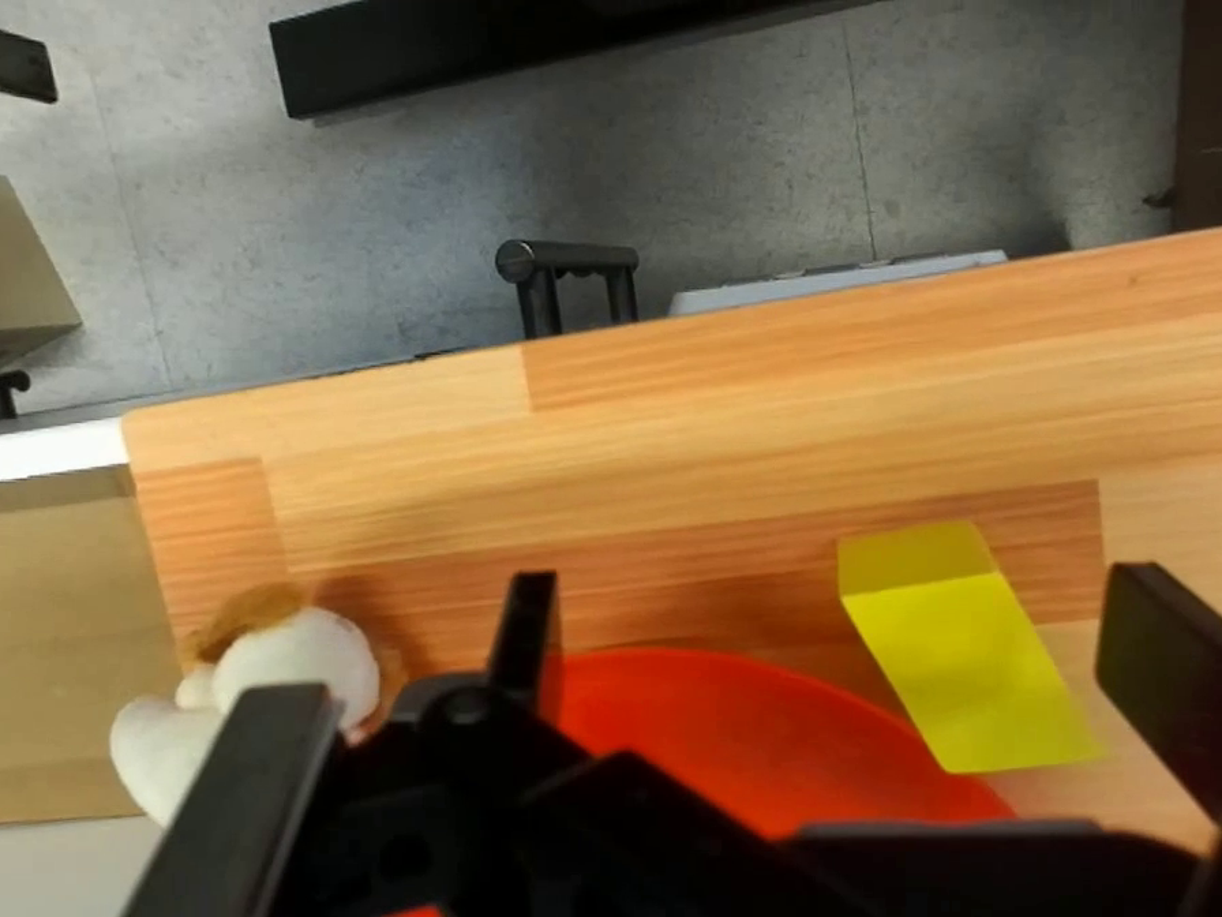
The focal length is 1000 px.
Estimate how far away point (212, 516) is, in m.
0.250
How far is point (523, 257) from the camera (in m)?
0.379
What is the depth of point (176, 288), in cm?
87.5
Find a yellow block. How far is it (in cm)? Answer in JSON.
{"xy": [934, 612], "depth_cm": 18.1}
